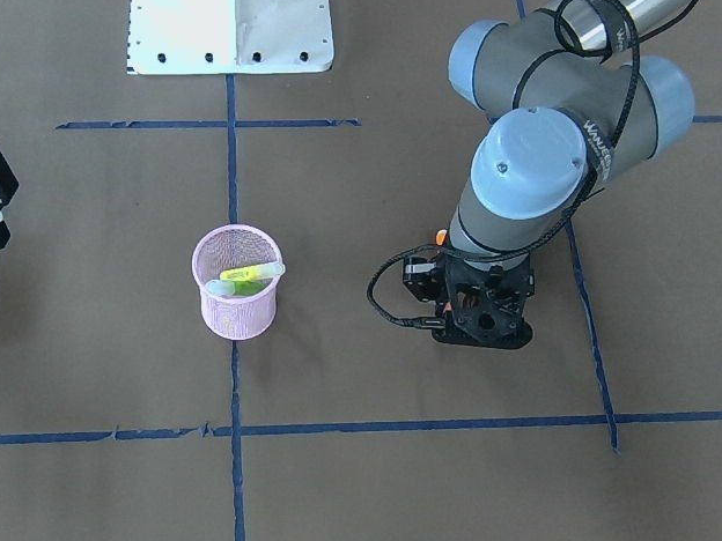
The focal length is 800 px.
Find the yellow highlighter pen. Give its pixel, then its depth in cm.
(243, 273), 84.2 cm
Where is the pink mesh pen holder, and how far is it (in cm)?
(222, 249), 85.7 cm
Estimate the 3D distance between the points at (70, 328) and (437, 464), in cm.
42.2
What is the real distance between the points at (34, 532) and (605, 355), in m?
0.635
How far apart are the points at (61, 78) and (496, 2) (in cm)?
59.8
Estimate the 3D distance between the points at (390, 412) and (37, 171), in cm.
50.7
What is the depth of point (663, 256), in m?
0.944
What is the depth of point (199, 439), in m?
0.829
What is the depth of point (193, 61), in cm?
102.0
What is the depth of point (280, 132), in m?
0.999
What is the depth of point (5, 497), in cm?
79.9
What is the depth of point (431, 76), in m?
1.042
